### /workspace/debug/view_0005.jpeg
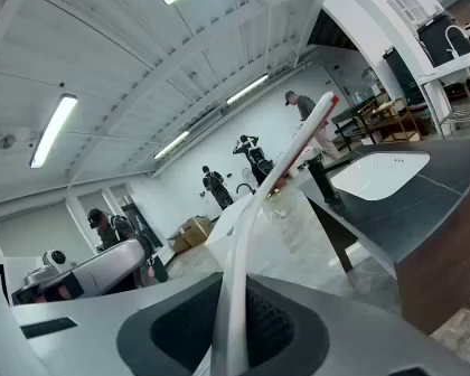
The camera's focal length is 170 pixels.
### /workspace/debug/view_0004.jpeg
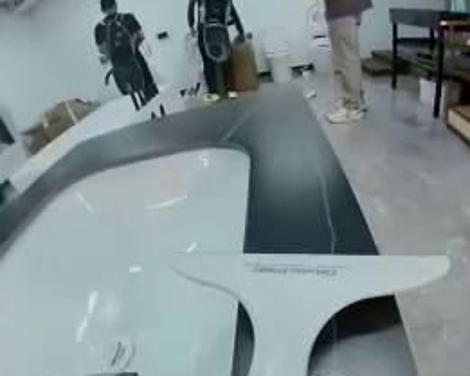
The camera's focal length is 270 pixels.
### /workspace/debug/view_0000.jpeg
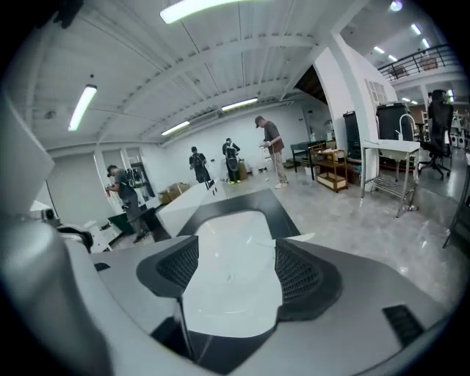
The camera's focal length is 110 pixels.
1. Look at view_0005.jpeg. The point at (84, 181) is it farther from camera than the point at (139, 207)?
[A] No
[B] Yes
A
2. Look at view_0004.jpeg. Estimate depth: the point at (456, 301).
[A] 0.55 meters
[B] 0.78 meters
B
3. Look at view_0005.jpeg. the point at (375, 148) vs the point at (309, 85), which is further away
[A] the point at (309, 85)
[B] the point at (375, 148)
A
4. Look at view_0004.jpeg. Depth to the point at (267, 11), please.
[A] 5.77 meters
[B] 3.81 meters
B
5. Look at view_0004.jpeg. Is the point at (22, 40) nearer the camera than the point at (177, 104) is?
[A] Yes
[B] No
B
